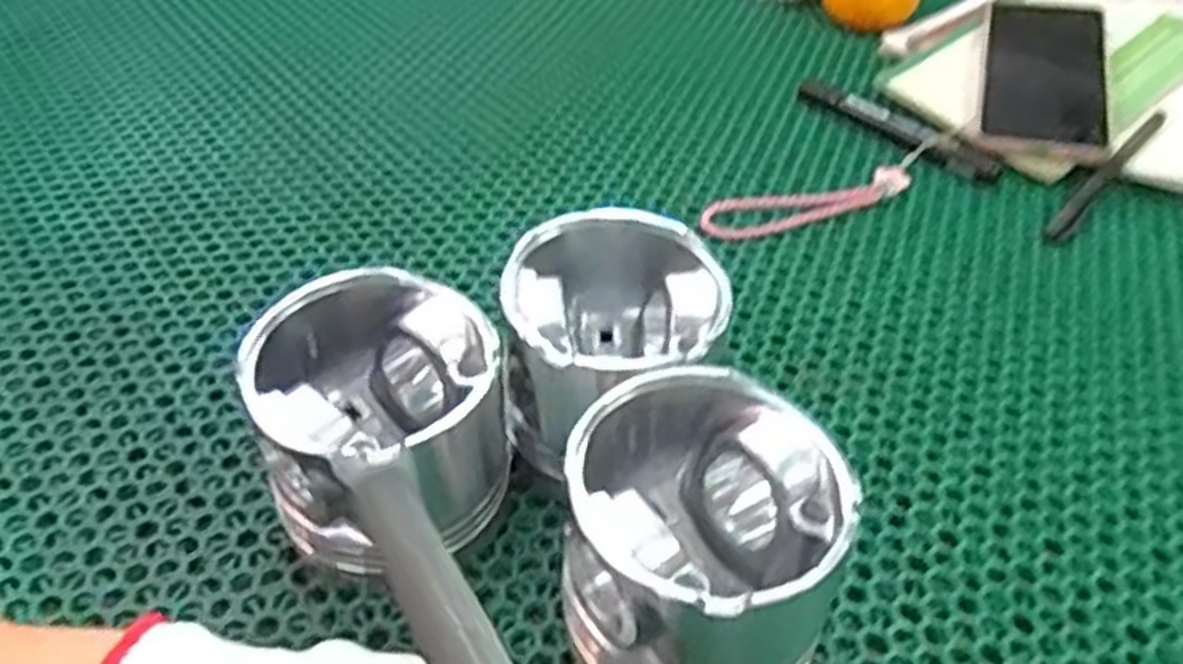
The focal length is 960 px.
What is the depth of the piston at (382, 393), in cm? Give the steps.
Edge pixels: (372, 267), (372, 575)
True size ≈ 12.2 cm
Apparent size = 575 − 267 = 308 px
Distance = focal length × true size ÷ apparent size = 960 × 12.2 ÷ 308 = 38.0 cm
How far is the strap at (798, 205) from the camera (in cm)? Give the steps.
Edge pixels: (698, 228), (910, 182)
True size ≈ 12.9 cm
Apparent size = √((910 − 698)² + (228 − 182)²) = 217 px
Distance = focal length × true size ÷ apparent size = 960 × 12.9 ÷ 217 = 57.1 cm
